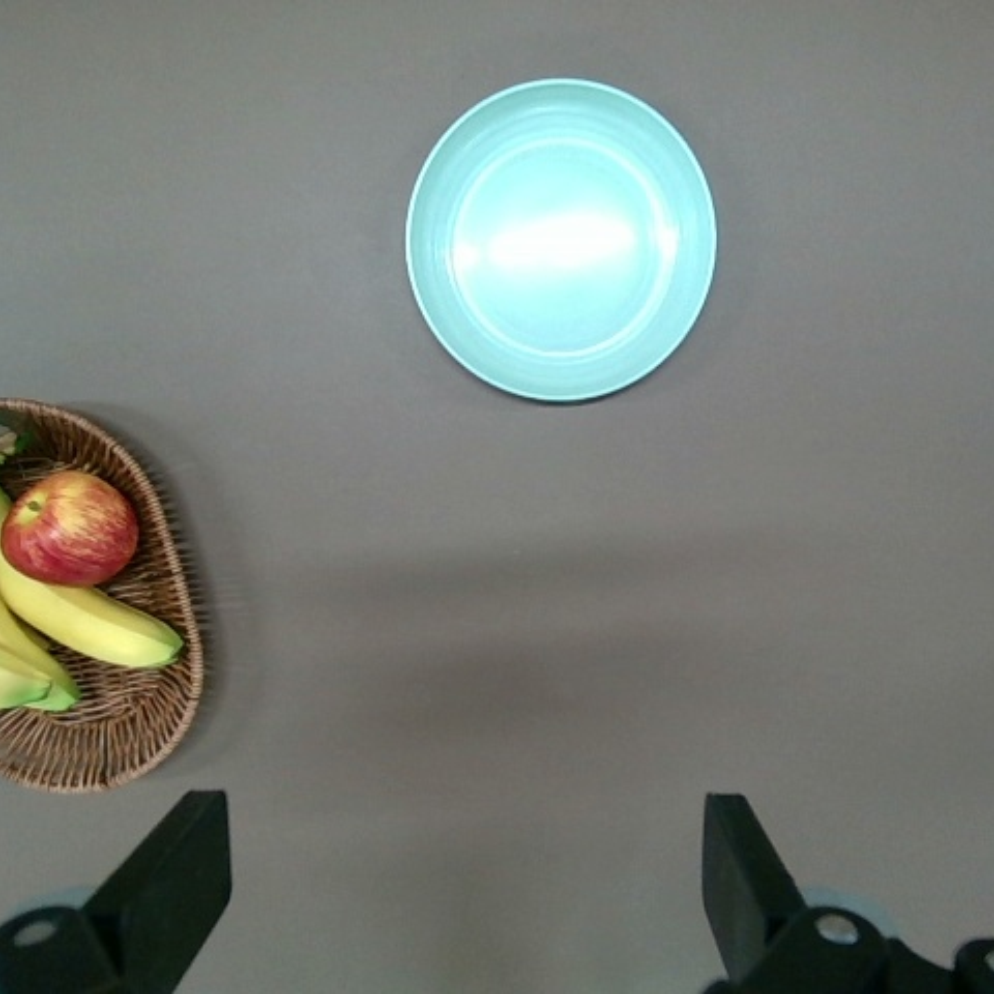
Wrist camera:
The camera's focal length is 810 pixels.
Operator: Should a claim that the red apple takes up more space than the pale mint-green plate at (562, 218) be corrected? Format: JSON
Robot: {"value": "yes"}
Operator: If the length of the red apple is found by multiplying the length of the pale mint-green plate at (562, 218) by some factor, would a factor bigger than 1 be wrong? Format: JSON
Robot: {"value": "yes"}
Operator: Moving sideways at a steady speed, the red apple would exit the picture quickest by heading which way, right or left? Format: JSON
Robot: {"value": "left"}
